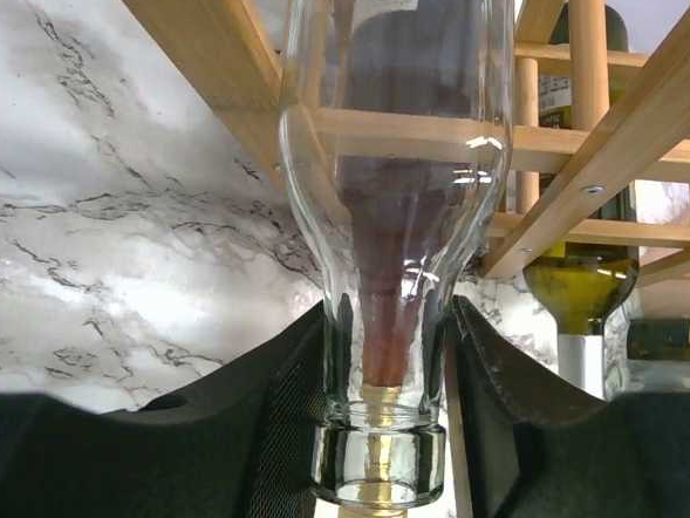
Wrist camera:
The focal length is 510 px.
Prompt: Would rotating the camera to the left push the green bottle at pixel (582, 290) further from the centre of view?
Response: yes

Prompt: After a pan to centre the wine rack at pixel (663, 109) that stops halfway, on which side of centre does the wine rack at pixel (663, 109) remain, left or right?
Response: right

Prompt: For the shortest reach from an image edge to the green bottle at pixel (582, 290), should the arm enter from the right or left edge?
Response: right

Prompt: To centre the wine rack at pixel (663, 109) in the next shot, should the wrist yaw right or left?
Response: right

